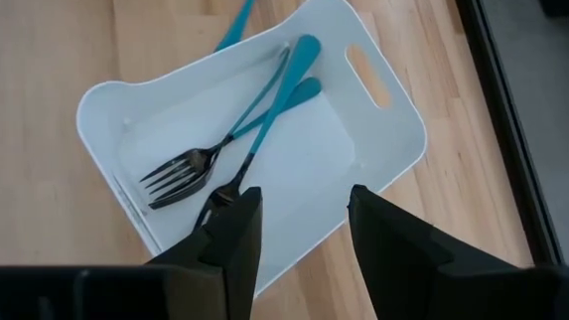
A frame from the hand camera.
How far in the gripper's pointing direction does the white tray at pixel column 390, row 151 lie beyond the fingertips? ~14.0 centimetres
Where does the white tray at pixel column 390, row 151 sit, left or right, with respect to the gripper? Right
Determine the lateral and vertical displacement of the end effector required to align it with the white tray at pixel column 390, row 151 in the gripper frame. Right 7.7 centimetres / down 4.0 centimetres
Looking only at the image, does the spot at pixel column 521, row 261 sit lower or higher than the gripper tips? Lower
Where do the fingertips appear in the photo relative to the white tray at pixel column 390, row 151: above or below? Below
